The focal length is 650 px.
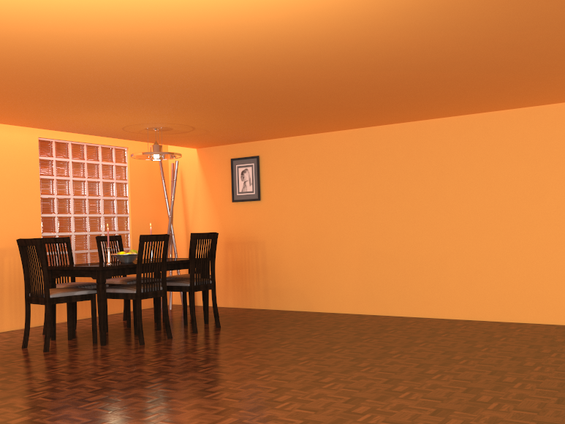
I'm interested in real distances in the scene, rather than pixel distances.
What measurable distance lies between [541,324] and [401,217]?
1.46m

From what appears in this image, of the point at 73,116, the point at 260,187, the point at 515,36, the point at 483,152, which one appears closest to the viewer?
the point at 515,36

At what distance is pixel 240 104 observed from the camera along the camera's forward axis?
467cm

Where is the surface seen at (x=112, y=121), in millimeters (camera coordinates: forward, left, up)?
(5243, 1361, 723)

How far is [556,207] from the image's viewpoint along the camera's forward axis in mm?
5013

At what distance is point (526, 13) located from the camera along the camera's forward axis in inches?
112

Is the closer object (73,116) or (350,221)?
(73,116)

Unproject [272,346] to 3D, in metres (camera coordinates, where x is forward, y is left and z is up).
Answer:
(4.45, 0.07, -0.93)

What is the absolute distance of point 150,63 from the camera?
3485 millimetres

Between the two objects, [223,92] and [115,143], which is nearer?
[223,92]

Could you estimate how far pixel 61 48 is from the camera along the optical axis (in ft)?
10.4

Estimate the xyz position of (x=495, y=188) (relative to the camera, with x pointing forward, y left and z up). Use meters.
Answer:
(5.28, -1.73, 0.19)

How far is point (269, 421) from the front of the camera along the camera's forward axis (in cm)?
271

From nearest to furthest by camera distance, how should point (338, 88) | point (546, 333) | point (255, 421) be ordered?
point (255, 421) → point (338, 88) → point (546, 333)

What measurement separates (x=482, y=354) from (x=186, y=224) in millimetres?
4026

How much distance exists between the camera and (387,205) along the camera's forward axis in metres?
5.82

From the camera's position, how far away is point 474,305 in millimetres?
5369

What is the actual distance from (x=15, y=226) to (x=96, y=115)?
147cm

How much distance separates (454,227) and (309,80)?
2.18 meters

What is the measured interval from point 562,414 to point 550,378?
67 cm

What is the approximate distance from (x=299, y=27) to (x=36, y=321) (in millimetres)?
4115

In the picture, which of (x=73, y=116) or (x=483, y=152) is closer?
(x=73, y=116)

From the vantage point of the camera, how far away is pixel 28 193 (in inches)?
230
